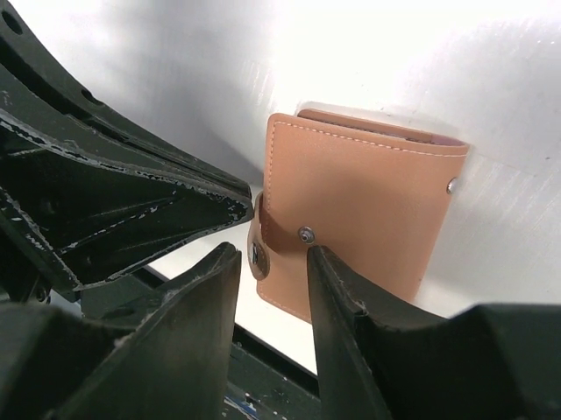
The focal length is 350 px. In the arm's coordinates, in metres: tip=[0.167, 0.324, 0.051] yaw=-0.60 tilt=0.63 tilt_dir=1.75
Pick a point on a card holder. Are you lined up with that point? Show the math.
Card holder: at (357, 187)
Where the gripper would land if it went straight down: (291, 231)
Gap right in the picture ~ 0.029 m
Gap up in the picture ~ 0.027 m
Picture right, in the arm's axes = (cos(yaw), sin(yaw)) = (cos(-0.60), sin(-0.60)) = (0.825, -0.565)
Picture up, in the arm's axes = (-sin(yaw), cos(yaw)) = (0.565, 0.825)
Move = gap right * picture right + gap up * picture up = 0.029 * (0.825, -0.565) + 0.027 * (0.565, 0.825) = (0.039, 0.006) m
Target = tip + move = (0.167, 0.324) + (0.039, 0.006) = (0.206, 0.330) m
Length of the move = sqrt(0.039**2 + 0.006**2) = 0.039 m
Lined up (within 0.02 m)? 0.039 >= 0.02, so no
